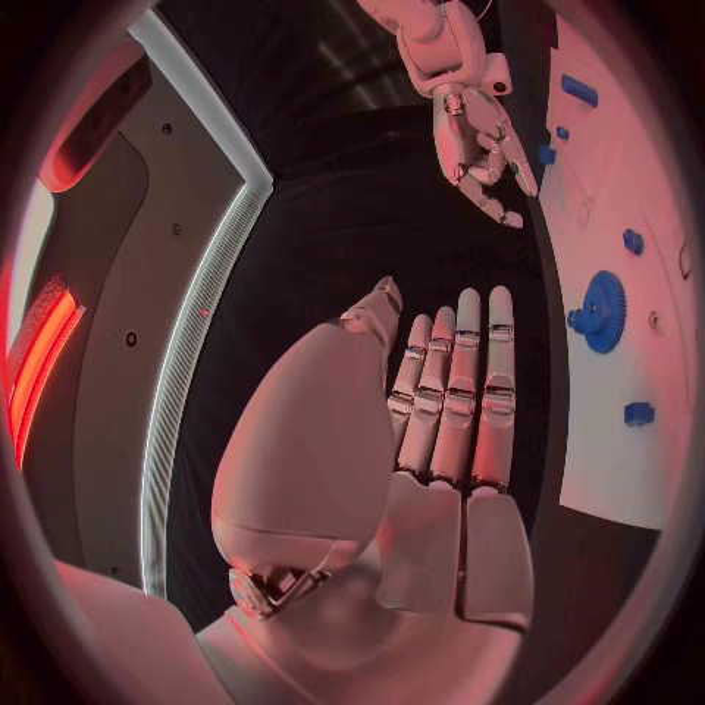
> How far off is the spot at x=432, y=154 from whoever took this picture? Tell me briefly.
The depth of the spot at x=432, y=154 is 32.9 in.
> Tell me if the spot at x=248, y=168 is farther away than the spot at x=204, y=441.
yes
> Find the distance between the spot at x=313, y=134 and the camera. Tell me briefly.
The spot at x=313, y=134 has a depth from the camera of 43.2 in.
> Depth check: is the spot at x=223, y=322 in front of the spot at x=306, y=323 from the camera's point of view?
no
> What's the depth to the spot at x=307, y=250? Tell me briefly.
From where the picture was taken, the spot at x=307, y=250 is about 37.4 in away.
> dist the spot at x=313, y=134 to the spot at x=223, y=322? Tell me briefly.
The spot at x=223, y=322 lies at a distance from the spot at x=313, y=134 of about 48.4 in.
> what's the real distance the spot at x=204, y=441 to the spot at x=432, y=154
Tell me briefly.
As the crow flies, the spot at x=204, y=441 to the spot at x=432, y=154 is 69.1 in.
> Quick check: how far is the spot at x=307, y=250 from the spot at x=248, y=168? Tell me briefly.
Straight-line distance, the spot at x=307, y=250 to the spot at x=248, y=168: 43.2 in.
